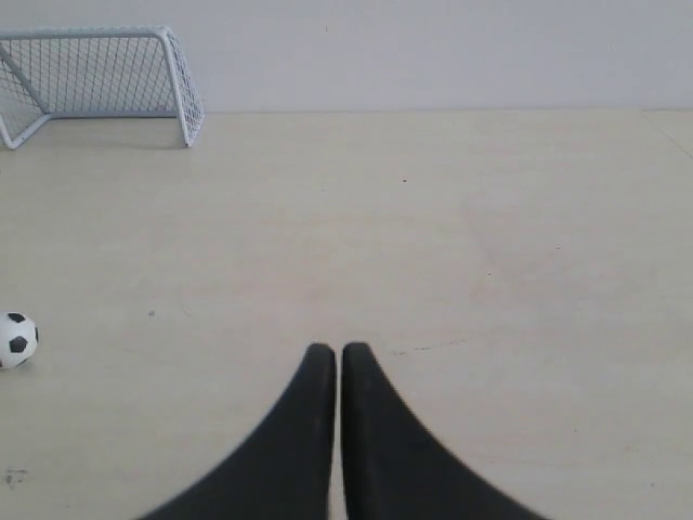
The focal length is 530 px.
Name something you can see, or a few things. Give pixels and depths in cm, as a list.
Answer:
- goal (103,81): 61.9 cm
- ball (16,341): 32.6 cm

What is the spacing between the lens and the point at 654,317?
367 mm

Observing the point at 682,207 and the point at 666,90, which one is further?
the point at 666,90

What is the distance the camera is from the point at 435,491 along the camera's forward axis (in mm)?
65

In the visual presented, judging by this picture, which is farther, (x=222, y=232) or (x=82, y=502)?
(x=222, y=232)

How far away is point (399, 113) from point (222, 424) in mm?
456

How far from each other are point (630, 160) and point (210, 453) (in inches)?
19.20

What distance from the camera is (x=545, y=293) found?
0.389 m

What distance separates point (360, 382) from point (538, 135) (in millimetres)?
564

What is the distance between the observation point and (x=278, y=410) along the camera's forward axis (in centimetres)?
8.6

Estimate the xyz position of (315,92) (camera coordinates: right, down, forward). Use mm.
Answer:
(-35, -174, 643)

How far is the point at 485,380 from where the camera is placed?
32.6 centimetres

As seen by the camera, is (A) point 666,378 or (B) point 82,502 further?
(A) point 666,378

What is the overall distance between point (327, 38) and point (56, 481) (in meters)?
0.495

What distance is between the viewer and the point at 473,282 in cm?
40.0

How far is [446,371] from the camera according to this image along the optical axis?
33.3cm

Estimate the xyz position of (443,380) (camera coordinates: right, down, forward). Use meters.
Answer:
(0.060, 0.088, 0.327)

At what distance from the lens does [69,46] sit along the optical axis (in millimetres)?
588
